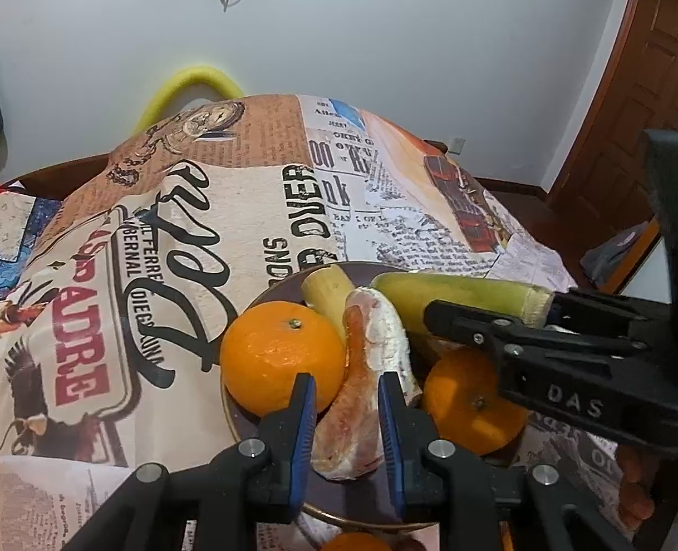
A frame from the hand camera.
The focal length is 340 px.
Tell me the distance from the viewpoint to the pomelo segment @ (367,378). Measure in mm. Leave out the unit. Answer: 152
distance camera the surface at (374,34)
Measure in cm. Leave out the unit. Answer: 111.0
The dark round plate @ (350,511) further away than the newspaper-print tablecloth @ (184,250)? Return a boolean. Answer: False
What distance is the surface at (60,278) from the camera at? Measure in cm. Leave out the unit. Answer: 23.3
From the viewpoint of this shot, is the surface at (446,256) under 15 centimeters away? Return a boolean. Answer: False
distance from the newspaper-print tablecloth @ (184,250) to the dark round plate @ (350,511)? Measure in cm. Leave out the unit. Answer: 24.2
